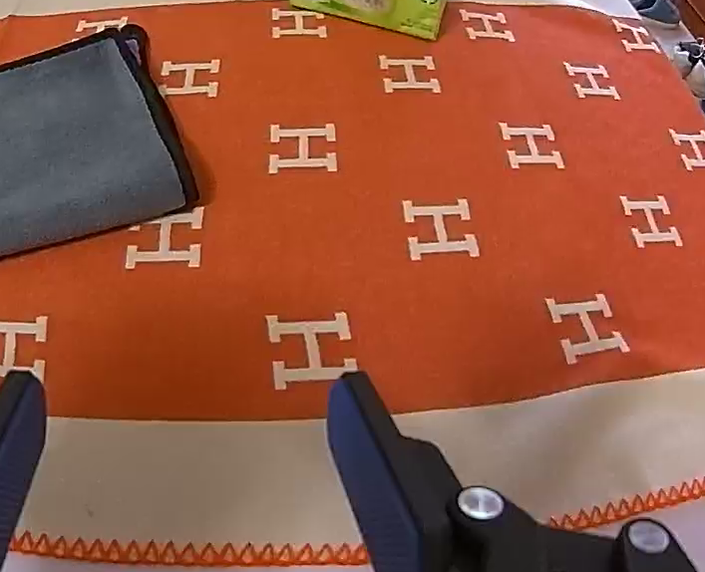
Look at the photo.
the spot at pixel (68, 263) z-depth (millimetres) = 345
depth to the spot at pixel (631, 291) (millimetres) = 388
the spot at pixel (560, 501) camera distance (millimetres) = 313
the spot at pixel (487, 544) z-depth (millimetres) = 84
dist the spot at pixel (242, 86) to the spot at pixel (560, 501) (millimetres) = 361
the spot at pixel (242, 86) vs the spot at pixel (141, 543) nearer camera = spot at pixel (141, 543)
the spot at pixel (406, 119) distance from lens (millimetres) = 442
